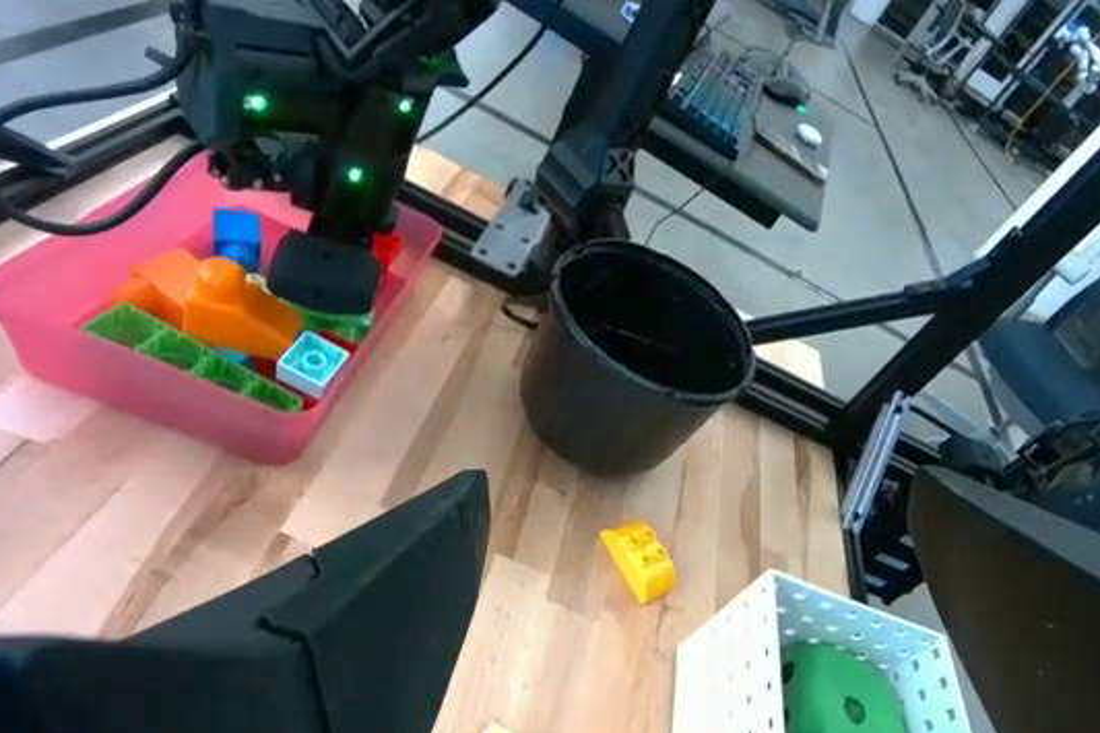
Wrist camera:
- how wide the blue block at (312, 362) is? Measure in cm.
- 3.4 centimeters
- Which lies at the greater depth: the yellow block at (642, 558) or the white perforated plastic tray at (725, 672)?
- the yellow block
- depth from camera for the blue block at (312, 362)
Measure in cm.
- 43.5 centimeters
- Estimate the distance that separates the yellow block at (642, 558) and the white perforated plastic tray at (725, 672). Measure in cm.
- 11.5 centimeters
